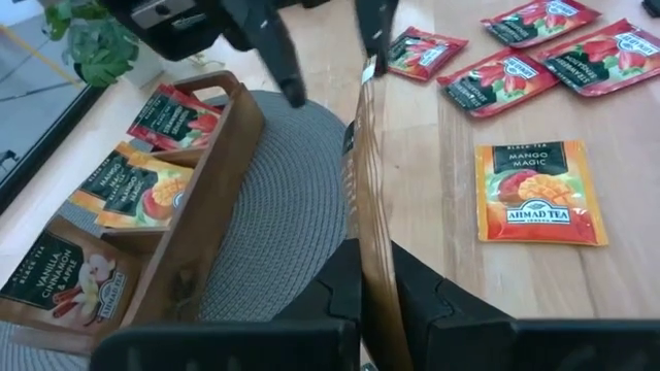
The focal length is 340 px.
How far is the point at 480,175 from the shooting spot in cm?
22.6

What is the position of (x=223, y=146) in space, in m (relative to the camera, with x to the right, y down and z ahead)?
(-0.092, -0.035, 0.280)

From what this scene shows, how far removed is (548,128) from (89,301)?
0.330 m

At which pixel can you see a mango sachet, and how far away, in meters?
[541, 193], 0.203 meters

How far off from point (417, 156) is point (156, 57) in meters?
0.435

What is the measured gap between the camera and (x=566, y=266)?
7.03 inches

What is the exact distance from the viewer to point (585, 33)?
27.6 cm

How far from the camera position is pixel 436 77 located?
11.76 inches

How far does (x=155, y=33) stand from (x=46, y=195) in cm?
36.9

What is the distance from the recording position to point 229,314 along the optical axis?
0.226 m

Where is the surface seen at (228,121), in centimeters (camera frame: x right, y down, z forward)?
(-9.0, -5.8, 28.8)

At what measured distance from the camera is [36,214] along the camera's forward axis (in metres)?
0.392

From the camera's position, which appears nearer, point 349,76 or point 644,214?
point 644,214

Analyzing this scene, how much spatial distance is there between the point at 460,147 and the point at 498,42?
0.428 ft

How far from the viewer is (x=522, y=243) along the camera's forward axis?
19.3cm

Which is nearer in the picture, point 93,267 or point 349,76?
point 93,267

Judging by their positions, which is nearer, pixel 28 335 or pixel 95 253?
pixel 28 335

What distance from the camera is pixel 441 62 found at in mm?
311
